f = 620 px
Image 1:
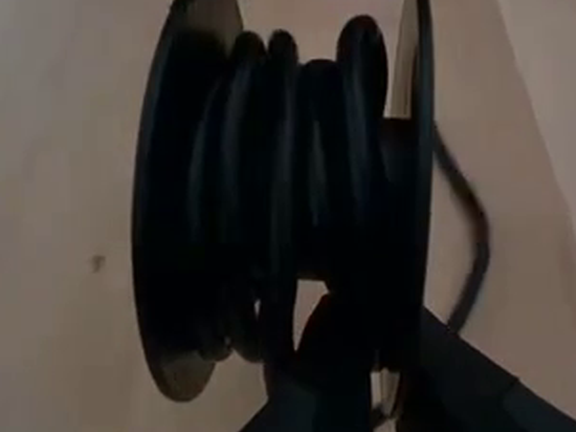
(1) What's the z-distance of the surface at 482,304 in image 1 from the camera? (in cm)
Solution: 17.3 centimeters
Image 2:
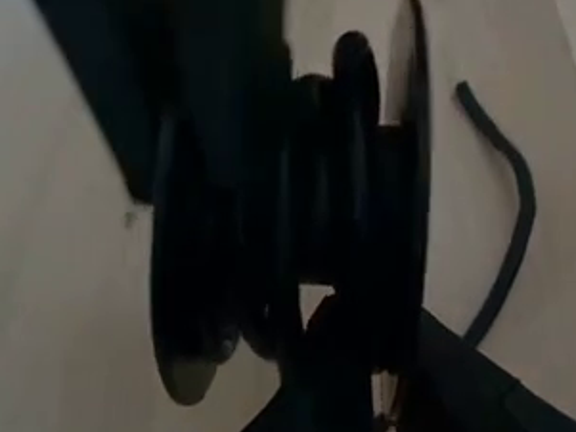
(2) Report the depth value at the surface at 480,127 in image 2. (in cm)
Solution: 20.1 centimeters
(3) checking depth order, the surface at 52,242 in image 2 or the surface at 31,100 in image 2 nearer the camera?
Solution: The surface at 52,242 in image 2
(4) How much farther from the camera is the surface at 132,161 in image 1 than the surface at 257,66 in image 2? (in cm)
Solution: 12.2 centimeters
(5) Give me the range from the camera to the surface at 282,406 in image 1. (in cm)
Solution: 6.9 centimeters
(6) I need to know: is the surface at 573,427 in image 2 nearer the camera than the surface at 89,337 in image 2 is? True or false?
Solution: True
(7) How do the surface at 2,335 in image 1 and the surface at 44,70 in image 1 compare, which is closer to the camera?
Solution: The surface at 2,335 in image 1
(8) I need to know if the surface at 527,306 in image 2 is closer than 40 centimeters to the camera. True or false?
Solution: True
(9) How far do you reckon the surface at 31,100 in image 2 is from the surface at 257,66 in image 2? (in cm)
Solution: 15.8 centimeters
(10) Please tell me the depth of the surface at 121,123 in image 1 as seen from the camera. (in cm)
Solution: 22.1 centimeters
